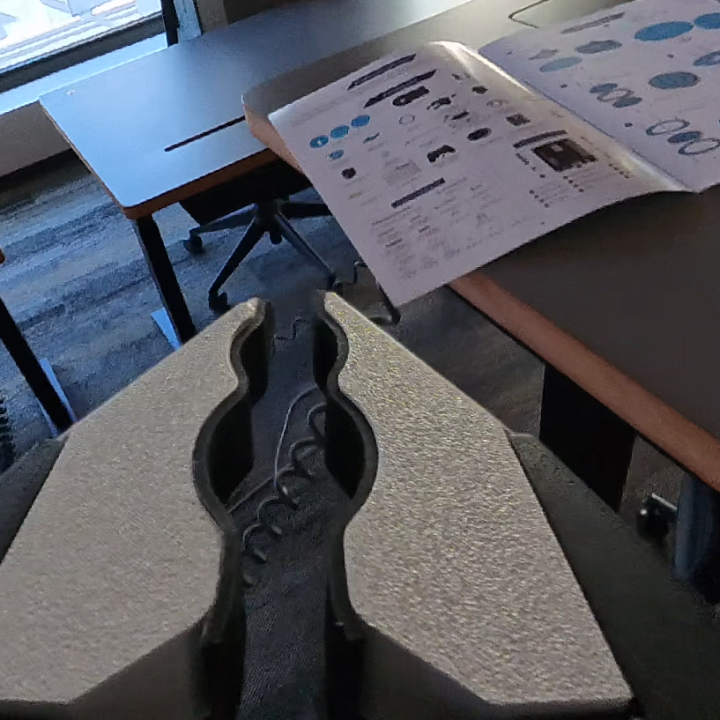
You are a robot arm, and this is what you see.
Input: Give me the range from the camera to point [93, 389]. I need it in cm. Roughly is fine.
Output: 211 cm.
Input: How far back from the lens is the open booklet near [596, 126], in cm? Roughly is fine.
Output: 53 cm from the camera.
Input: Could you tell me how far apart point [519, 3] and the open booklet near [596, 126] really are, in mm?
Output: Straight line: 279 mm.
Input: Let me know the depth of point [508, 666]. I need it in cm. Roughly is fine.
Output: It's roughly 7 cm from the lens.
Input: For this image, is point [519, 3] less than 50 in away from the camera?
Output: Yes.
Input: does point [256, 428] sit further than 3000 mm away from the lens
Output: No.
